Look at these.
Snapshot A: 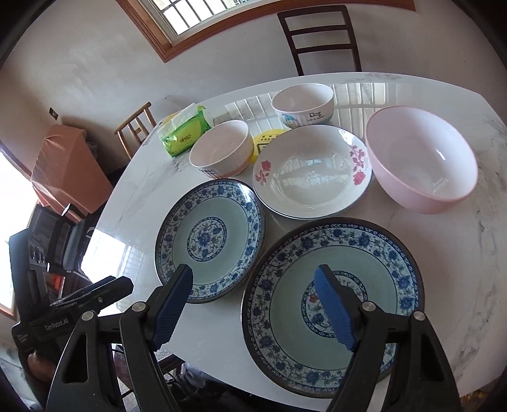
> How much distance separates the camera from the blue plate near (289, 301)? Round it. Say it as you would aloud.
Twenty centimetres.
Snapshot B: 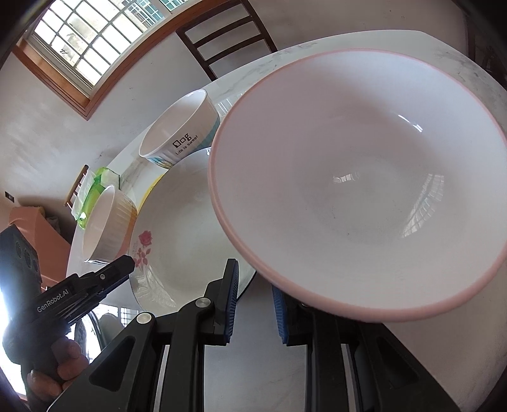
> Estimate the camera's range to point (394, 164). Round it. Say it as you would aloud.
Ten centimetres.
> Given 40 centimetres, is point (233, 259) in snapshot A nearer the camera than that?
Yes.
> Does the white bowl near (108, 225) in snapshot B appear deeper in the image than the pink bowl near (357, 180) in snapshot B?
Yes.
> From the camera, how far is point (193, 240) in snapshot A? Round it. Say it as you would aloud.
Thirty centimetres.
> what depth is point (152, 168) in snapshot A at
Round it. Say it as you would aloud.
Fifty-one centimetres.
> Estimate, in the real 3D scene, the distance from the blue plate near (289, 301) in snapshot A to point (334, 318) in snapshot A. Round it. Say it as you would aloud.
Twelve centimetres.
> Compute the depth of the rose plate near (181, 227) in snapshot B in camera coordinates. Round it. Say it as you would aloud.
Nineteen centimetres.
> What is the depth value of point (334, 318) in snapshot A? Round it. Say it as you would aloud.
Eight centimetres.
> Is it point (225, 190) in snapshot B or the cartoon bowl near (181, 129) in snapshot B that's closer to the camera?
Point (225, 190) in snapshot B.
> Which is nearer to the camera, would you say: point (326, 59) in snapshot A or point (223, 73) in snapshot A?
Point (326, 59) in snapshot A.
